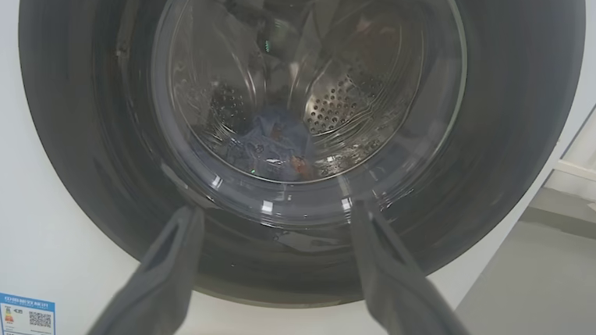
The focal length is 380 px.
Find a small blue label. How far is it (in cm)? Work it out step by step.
Position in the image: (26, 321)
Endpoints: (0, 321), (55, 328)
Span in the image = √((55 - 0)² + (328 - 321)²) = 55 px
Physical span ≈ 6.8 cm
Depth = focal length × physical span / span in the image = 380 × 6.8 / 55 = 47.0 cm
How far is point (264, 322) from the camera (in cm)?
48.2
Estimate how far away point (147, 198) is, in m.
0.360
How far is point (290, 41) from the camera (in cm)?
37.0
